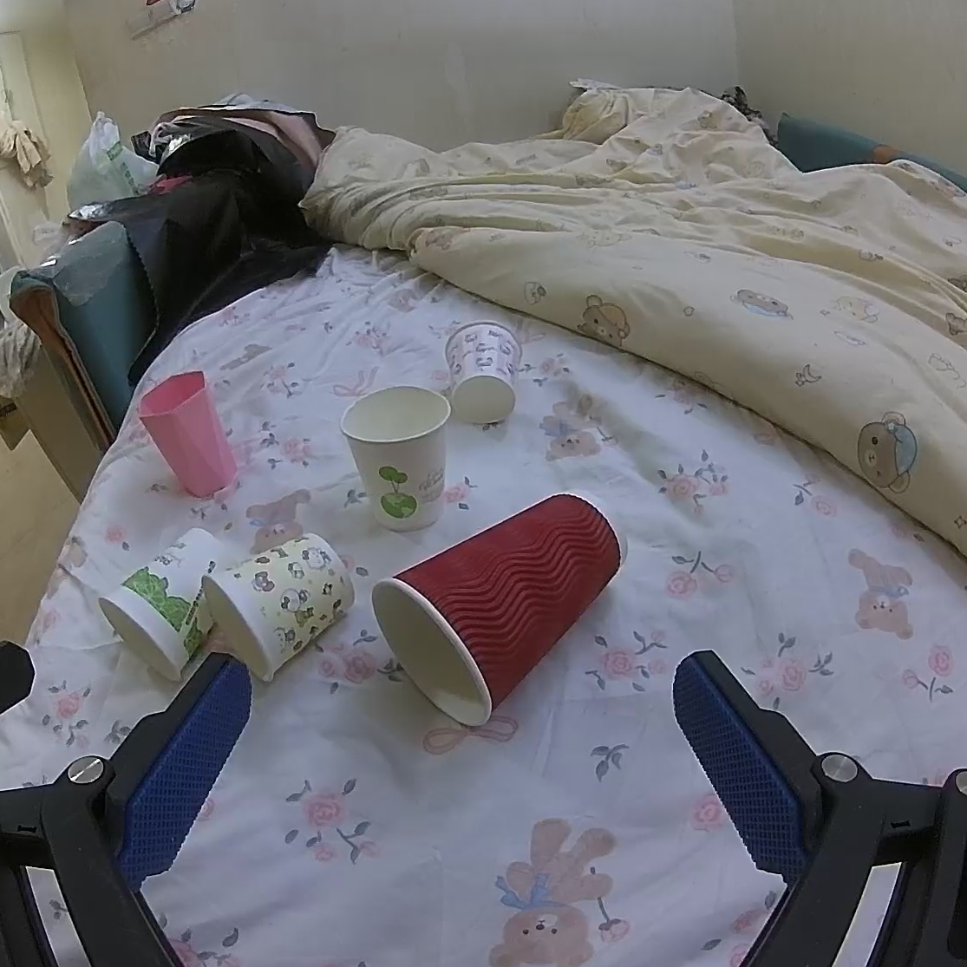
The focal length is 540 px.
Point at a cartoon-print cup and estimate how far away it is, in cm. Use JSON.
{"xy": [394, 429], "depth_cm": 33.3}
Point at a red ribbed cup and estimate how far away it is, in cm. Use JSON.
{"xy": [471, 617], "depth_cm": 22.5}
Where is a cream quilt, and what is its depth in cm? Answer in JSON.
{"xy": [856, 304], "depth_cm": 40.1}
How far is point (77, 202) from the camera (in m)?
0.816
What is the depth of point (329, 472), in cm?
42.2
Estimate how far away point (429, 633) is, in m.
0.249
